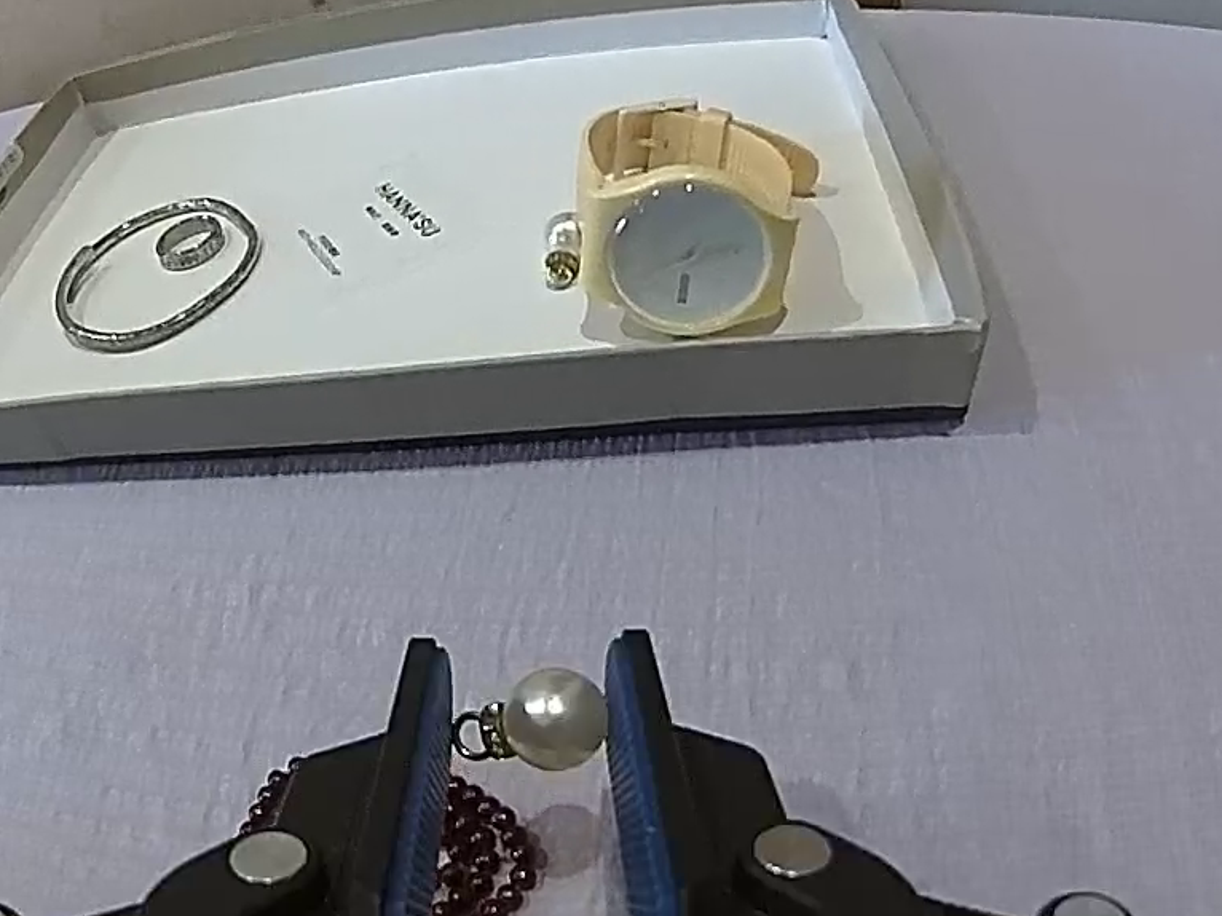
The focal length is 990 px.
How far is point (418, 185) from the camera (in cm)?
29.2
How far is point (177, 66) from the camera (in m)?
0.348
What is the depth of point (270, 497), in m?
0.219
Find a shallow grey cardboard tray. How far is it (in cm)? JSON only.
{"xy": [871, 366], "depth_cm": 18.8}
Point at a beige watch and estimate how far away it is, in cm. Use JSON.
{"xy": [686, 200], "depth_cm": 20.4}
